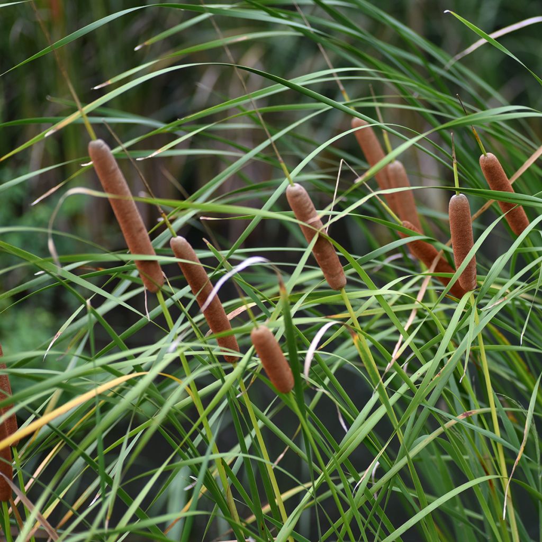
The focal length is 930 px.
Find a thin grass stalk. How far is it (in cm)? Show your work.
Position in the image: (204, 420)
Edges: (159, 290), (239, 539)
Apparent size = √((239 - 159)² + (539 - 290)²) = 262 px
True size ≈ 25.0 cm
Distance = focal length × true size / apparent size = 930 × 25.0 / 262 = 88.7 cm
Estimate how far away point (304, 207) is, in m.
0.84
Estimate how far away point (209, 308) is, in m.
0.85
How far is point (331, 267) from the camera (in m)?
0.88
